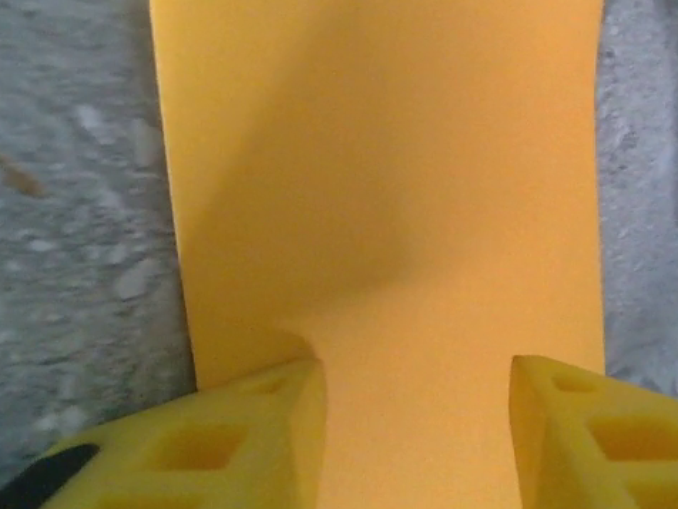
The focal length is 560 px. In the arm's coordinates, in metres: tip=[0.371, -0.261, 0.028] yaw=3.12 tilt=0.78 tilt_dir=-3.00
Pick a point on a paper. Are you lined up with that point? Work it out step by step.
Paper: at (376, 77)
Going straight down, the gripper lands at: (381, 364)
Gap right in the image ≈ 0.000 m
Gap up in the image ≈ 0.050 m
Image right, in the arm's axes = (cos(yaw), sin(yaw)) = (cos(3.12), sin(3.12)) = (-1.000, 0.022)
Image up, in the arm's axes = (-sin(yaw), cos(yaw)) = (-0.022, -1.000)
Move = gap right × image right + gap up × image up = 0.000 × (-1.000, 0.022) + 0.050 × (-0.022, -1.000) = (-0.001, -0.050) m
New position = tip + move = (0.371, -0.261) + (-0.001, -0.050) = (0.370, -0.311) m
Distance to move = √((-0.001)² + (-0.050)²) = 0.050 m
Lined up (within 0.02 m)? 0.050 ≥ 0.02, so no
